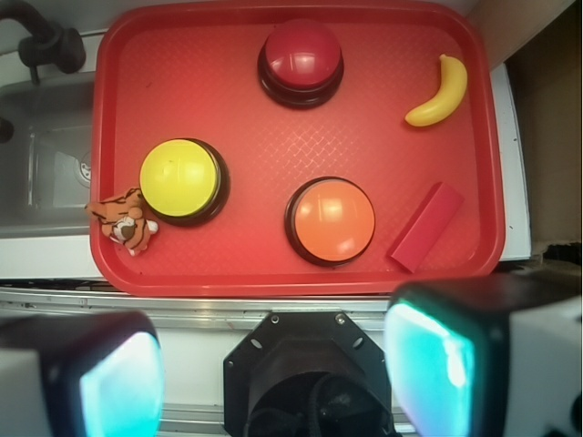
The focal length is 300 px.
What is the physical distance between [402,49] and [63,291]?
438 millimetres

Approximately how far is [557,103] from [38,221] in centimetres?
55.2

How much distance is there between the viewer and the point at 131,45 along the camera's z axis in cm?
31.3

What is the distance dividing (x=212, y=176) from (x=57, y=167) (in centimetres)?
17.7

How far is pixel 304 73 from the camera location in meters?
0.282

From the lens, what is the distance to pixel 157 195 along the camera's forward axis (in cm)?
26.5

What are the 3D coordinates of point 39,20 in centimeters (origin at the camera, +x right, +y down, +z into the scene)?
(-23.4, -20.0, 26.1)

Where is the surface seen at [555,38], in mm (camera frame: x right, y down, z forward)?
(286, -189, 263)

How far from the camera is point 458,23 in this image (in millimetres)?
305

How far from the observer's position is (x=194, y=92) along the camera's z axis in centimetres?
30.9

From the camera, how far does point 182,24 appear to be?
0.315 m

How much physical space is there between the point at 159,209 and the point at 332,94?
206 mm

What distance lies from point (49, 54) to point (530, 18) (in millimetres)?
465

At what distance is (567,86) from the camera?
26.0 centimetres

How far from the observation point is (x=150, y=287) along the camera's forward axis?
0.282m

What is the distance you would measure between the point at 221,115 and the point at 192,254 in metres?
0.145

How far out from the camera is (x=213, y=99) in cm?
30.9

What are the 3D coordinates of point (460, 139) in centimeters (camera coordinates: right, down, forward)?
(19.5, -8.8, 30.9)
